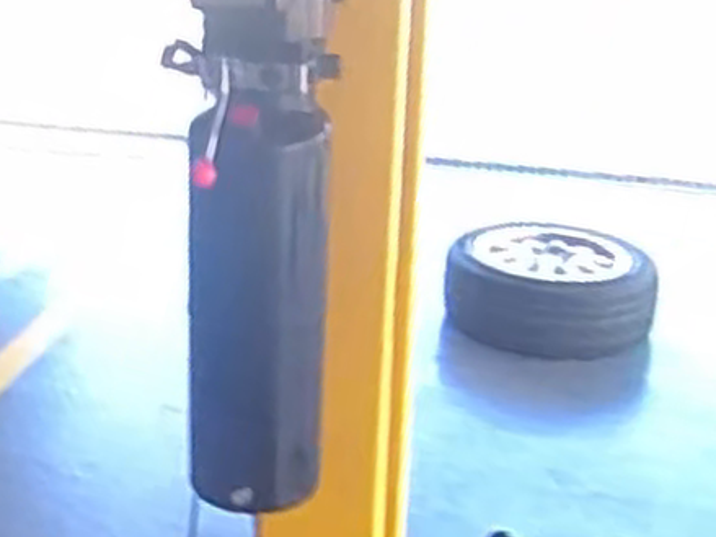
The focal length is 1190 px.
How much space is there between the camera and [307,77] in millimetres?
1412

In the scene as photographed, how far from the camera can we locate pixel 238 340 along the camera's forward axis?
1517 millimetres

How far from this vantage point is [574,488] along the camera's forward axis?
2704 mm

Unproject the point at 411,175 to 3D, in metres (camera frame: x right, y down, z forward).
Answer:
(0.084, -0.147, 1.886)

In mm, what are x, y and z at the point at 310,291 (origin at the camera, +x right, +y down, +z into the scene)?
(-60, 28, 1505)

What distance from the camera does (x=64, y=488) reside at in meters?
2.479

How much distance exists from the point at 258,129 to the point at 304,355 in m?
0.293

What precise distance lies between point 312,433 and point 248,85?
44.1 centimetres

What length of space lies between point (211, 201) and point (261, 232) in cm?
7.4

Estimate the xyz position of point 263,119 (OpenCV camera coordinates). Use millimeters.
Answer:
(-114, -179, 1423)

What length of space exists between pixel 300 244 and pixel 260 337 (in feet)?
0.433

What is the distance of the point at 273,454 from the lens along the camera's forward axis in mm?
1510

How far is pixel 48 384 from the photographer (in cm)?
284.6

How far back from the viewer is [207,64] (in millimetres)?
1391

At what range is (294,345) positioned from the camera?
1514 mm

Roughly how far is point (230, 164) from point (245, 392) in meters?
0.295

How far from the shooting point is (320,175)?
1473 millimetres

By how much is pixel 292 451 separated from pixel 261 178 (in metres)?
0.343
